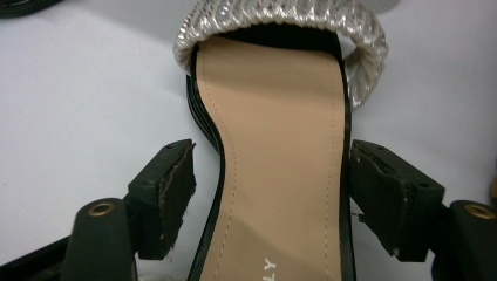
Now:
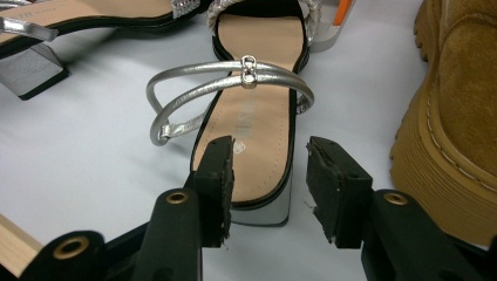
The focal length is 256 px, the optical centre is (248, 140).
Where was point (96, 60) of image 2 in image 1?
[48, 13]
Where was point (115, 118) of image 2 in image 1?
[79, 110]
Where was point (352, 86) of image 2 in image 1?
[429, 71]
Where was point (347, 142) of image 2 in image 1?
[425, 164]
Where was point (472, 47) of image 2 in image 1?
out of view
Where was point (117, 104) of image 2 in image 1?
[82, 87]
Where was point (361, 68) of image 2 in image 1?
[442, 42]
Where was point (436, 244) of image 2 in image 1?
on the gripper
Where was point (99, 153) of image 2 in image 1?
[56, 167]
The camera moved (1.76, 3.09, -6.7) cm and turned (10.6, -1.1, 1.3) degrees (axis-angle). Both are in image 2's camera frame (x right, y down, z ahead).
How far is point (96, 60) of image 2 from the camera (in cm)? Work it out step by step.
Match in image 1: (48, 13)
Lens distortion: small
With the camera's turn undone = (48, 13) rotated by (-10.6, 1.1, -1.3) degrees = (67, 73)
Parallax in x = 67 - 96 = -29 px
Pixels from centre = 67 - 248 = -181 px
Depth = (focal length × move right - pixels from centre × move ahead) / parallax = (256 × 1.76 - (-181) × (-6.7)) / (-29) = (450.56 - 1212.7) / (-29) = -762.14 / (-29) = 26.3 cm
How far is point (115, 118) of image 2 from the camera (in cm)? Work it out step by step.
Match in image 1: (79, 110)
Lens distortion: small
With the camera's turn undone = (79, 110) rotated by (-10.6, 1.1, -1.3) degrees = (86, 161)
Parallax in y = 161 - 118 = 43 px
Pixels from centre = 161 - 140 = 21 px
Depth = (focal length × move down - pixels from centre × move ahead) / parallax = (256 × 3.09 - 21 × (-6.7)) / 43 = (791.04 - (-140.7)) / 43 = 931.74 / 43 = 21.7 cm
